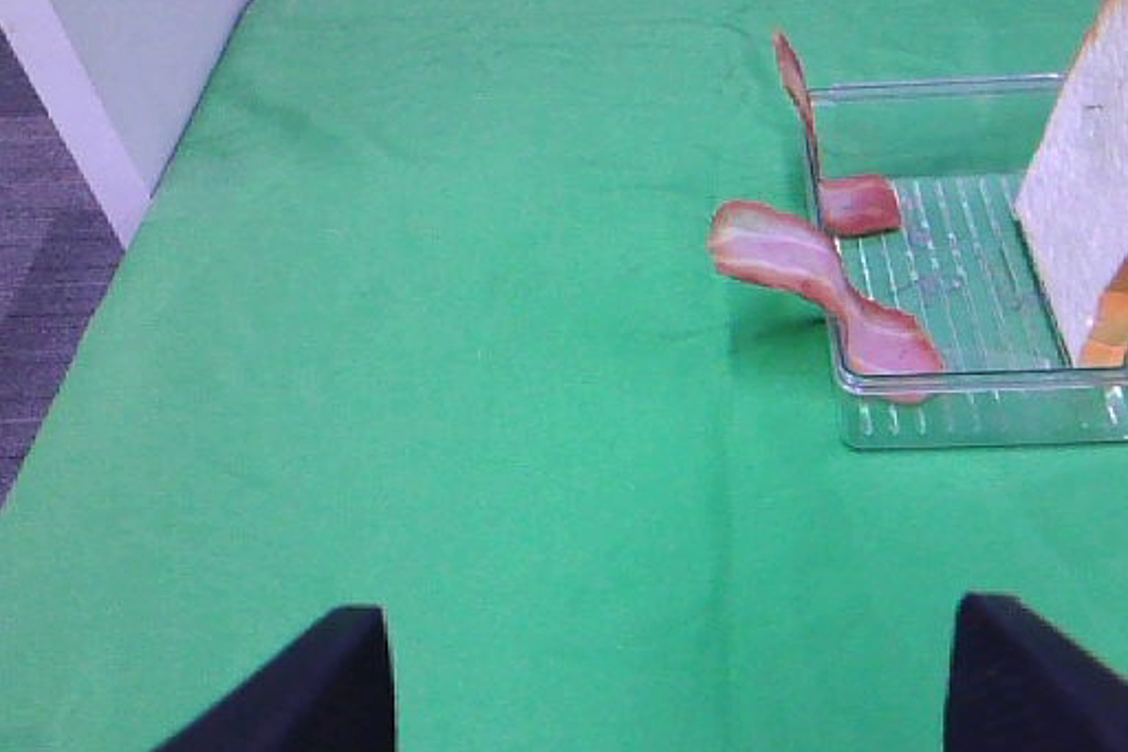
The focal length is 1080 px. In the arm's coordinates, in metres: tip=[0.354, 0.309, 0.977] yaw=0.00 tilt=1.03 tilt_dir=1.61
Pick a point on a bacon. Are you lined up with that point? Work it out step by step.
Bacon: at (822, 298)
Where the gripper would land, going straight down: below the image
Gap right in the image ≈ 0.054 m
Gap up in the image ≈ 0.237 m
Image right, in the arm's axes = (cos(yaw), sin(yaw)) = (cos(0.00), sin(0.00)) = (1.000, 0.000)
Image up, in the arm's axes = (-sin(yaw), cos(yaw)) = (0.000, 1.000)
Move = gap right · image right + gap up · image up = 0.054 · (1.000, 0.000) + 0.237 · (0.000, 1.000) = (0.054, 0.237) m
Target = tip + move = (0.354, 0.309) + (0.054, 0.237) = (0.408, 0.546) m
Length of the move = √(0.054² + 0.237²) = 0.243 m
Lined up (within 0.02 m)? 0.243 ≥ 0.02, so no
